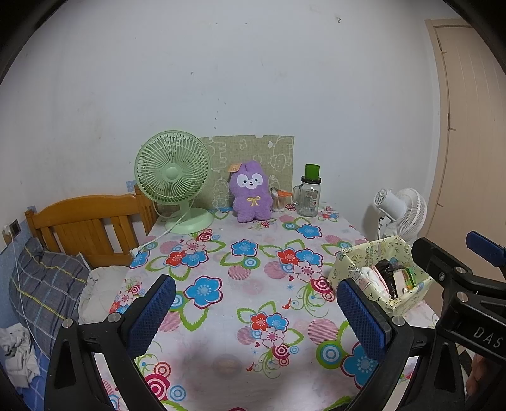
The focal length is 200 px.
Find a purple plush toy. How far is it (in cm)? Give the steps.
Location: (248, 184)
Endpoints: (233, 194), (268, 188)
Size in pixels = sqrt((268 - 233)^2 + (194 - 188)^2) = 36 px
Physical size: about 12.6 cm
Depth = focal length * physical size / size in pixels = 200 * 12.6 / 36 = 70.0 cm
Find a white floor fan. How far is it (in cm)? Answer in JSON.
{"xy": [404, 209], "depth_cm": 71.7}
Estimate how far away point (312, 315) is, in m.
0.330
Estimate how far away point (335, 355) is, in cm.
24.8
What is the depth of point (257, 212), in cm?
66.5
